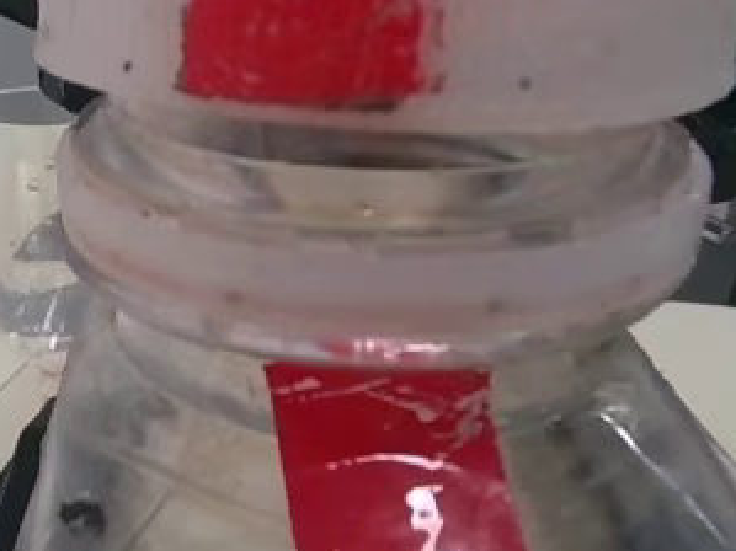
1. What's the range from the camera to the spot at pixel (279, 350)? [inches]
2.4
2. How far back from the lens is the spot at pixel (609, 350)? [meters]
0.070
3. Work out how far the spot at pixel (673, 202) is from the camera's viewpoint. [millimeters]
69
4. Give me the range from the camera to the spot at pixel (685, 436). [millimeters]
71
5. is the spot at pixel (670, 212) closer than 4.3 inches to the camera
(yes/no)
yes
